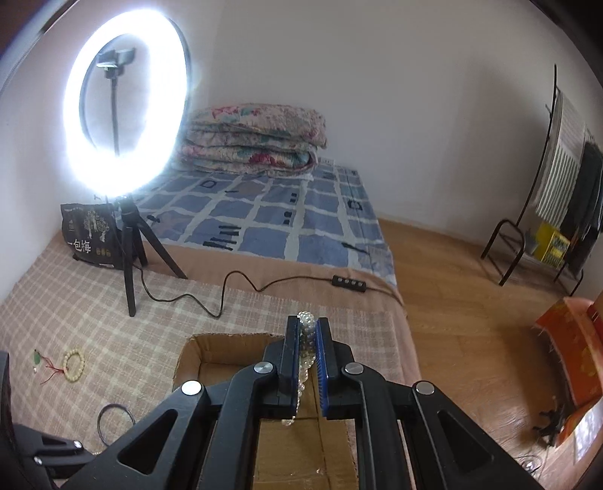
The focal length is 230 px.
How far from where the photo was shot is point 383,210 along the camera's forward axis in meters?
1.523

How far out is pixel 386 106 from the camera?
1103 mm

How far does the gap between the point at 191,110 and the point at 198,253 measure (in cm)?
109.7

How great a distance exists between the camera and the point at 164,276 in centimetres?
39.9

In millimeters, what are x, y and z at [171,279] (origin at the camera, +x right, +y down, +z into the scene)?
(-256, 34, 397)

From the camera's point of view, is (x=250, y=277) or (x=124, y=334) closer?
(x=124, y=334)

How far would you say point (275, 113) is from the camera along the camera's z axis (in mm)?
805

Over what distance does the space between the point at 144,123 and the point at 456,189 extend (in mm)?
1753

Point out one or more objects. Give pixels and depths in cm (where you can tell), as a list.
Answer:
- small green pendant (36, 358)
- black tripod (126, 249): 29.6 cm
- white pearl necklace (305, 351)
- black bag (89, 234)
- bracelet (73, 365)

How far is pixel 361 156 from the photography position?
4.339 ft

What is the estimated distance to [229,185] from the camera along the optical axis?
2.777 feet

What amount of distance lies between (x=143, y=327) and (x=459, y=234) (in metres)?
1.970

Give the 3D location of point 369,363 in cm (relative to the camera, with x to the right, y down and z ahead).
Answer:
(10.0, 15.3, 31.7)

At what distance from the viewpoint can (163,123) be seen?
0.179m

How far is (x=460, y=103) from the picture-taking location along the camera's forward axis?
96.2 centimetres

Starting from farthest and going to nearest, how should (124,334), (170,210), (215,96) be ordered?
(215,96), (170,210), (124,334)

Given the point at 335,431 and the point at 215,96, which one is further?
the point at 215,96

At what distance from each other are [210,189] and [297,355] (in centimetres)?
85.1
